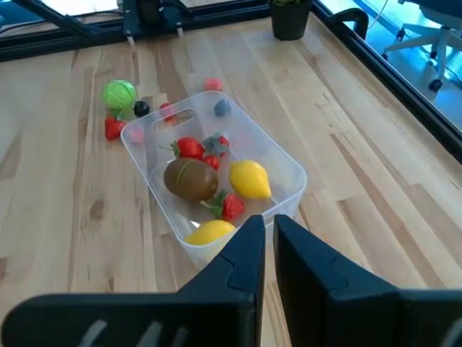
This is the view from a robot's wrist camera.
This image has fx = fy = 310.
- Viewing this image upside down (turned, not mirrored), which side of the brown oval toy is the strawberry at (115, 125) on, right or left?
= right
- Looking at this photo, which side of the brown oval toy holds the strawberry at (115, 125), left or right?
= left
